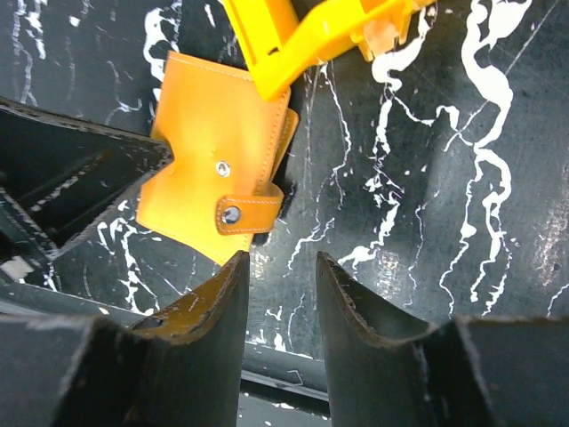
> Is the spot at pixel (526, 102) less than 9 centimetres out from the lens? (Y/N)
N
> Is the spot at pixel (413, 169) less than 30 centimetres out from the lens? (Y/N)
Y
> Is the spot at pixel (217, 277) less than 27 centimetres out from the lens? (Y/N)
Y
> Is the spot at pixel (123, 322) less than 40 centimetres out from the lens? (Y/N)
Y
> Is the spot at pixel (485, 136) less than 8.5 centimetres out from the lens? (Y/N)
N
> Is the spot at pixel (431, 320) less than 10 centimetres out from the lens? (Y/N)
N
